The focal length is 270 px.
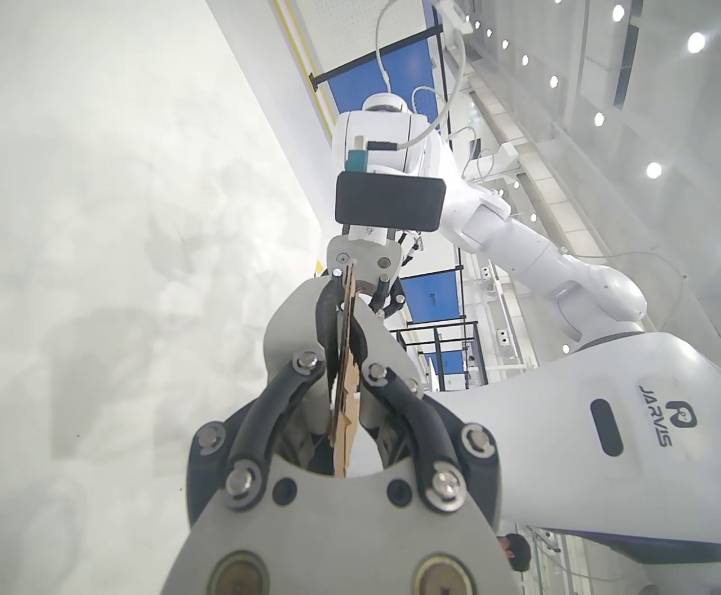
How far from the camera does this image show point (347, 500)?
55mm

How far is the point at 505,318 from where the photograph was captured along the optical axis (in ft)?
16.260

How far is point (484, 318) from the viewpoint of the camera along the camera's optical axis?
5128mm

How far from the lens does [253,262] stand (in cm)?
41.7

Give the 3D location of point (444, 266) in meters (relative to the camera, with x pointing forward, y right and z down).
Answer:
(4.049, 1.502, -0.542)

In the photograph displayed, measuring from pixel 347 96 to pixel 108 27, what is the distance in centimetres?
294.9

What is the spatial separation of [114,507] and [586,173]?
5992 millimetres

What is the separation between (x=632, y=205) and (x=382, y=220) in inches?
206.48

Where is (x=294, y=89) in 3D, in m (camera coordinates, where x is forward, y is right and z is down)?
(2.140, -0.411, -1.740)

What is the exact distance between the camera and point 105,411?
0.203 m

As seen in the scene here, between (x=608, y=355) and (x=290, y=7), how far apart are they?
3.181 metres

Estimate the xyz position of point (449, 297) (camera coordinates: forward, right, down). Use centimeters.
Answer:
(434.8, 170.4, -7.2)

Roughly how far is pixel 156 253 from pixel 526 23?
6.932 metres

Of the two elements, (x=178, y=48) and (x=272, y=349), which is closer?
(x=272, y=349)

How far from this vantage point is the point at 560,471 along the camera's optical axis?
13.07 inches

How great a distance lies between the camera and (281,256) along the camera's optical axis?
0.501m

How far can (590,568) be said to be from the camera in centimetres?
309.7

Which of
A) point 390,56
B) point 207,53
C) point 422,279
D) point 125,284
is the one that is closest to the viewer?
point 125,284

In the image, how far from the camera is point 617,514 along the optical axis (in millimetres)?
278

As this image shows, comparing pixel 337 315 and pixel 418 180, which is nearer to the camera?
pixel 337 315

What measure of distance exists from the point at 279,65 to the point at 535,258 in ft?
7.932

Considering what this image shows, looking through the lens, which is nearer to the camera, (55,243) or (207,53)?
(55,243)

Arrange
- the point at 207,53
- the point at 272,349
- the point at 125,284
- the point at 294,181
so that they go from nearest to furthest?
1. the point at 272,349
2. the point at 125,284
3. the point at 207,53
4. the point at 294,181
